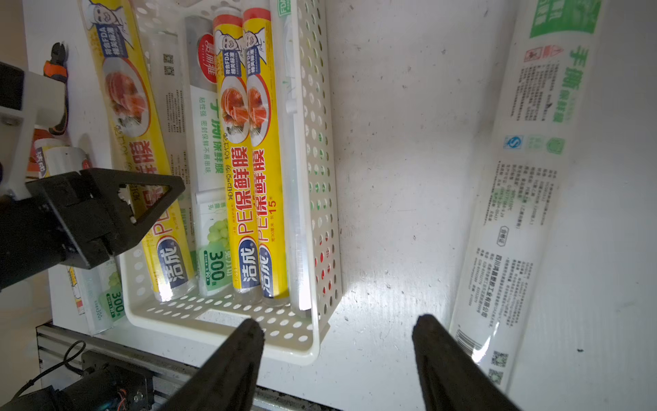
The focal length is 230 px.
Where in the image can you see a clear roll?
[296,178]

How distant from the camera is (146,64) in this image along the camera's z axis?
24.6 centimetres

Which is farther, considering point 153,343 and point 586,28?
point 153,343

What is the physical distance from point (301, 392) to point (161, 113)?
35.9cm

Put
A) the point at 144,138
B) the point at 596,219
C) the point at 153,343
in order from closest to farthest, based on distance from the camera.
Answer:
the point at 596,219 → the point at 144,138 → the point at 153,343

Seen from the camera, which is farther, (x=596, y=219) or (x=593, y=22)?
(x=596, y=219)

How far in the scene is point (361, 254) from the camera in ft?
0.820

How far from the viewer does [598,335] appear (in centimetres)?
18.4

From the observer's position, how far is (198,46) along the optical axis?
26.0 centimetres

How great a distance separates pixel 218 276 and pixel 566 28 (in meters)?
0.361

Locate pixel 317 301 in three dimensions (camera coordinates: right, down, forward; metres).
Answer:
(-0.010, 0.073, 0.182)

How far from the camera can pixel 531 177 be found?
0.155 meters

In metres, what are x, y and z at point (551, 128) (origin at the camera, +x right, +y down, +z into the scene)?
(0.144, -0.045, 0.149)

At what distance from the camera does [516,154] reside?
0.523 ft

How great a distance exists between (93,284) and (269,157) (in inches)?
15.60

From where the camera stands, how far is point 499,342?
168 mm

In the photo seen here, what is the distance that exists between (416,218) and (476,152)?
76 mm

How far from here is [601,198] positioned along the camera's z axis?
180 millimetres
